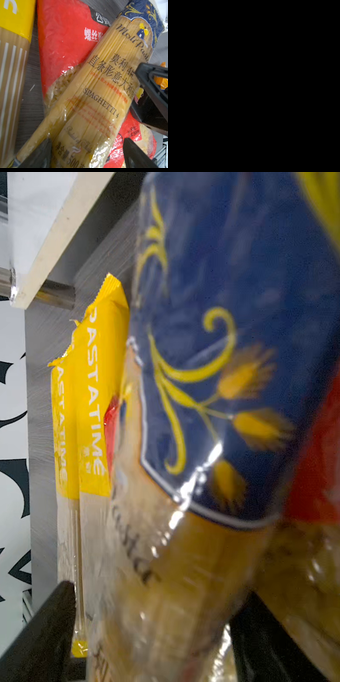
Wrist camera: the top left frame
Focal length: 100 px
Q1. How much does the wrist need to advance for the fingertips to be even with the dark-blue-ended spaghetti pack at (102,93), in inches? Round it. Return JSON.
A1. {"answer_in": 1}

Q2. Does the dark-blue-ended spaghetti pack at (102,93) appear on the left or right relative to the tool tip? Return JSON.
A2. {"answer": "right"}

